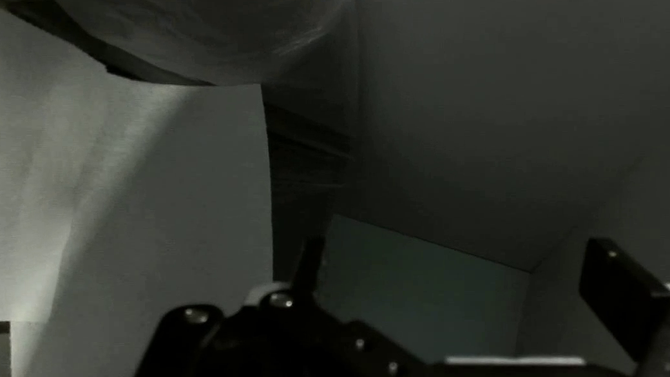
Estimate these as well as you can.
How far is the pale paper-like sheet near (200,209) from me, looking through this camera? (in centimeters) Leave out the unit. 34.7
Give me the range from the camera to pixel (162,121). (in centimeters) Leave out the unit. 34.0
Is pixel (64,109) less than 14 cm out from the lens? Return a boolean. False
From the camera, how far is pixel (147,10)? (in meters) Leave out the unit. 0.282
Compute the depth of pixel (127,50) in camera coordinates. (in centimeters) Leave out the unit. 31.0
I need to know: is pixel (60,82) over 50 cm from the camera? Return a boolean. False
